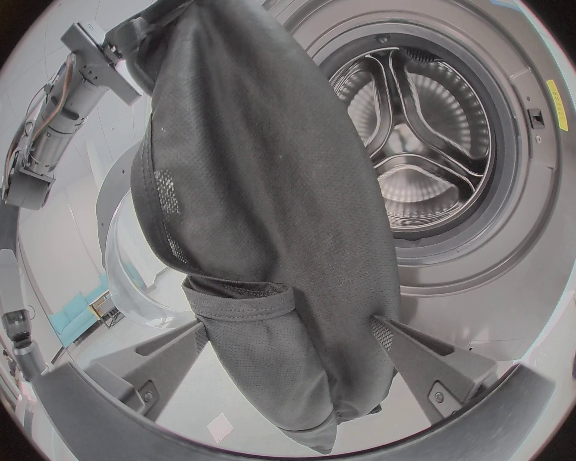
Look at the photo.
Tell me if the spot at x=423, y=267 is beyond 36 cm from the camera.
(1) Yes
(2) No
(2)
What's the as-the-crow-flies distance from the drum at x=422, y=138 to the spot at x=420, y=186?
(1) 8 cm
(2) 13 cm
(2)
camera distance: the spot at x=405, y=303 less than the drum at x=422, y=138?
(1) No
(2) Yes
(2)
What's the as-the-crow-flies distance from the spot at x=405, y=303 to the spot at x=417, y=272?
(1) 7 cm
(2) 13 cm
(1)
